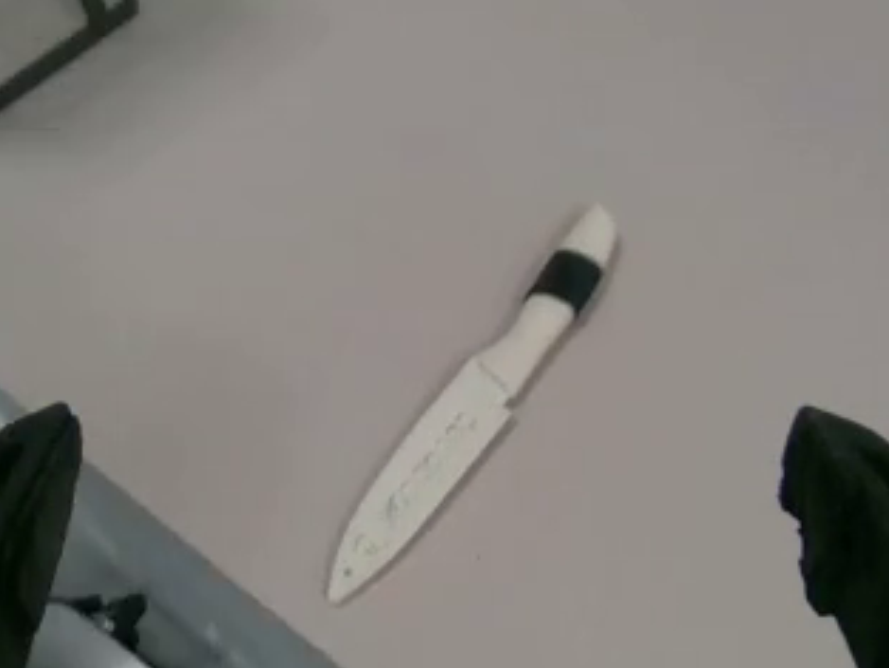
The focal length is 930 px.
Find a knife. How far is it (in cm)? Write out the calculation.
Pixel: (472, 430)
Edges: (328, 591), (616, 229)
Apparent size = √((616 − 328)² + (591 − 229)²) = 463 px
Actual size ≈ 17.7 cm
Depth = focal length × actual size / apparent size = 930 × 17.7 / 463 = 35.6 cm
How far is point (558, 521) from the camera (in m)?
0.325
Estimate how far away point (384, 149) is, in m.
0.375
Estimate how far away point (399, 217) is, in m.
0.364
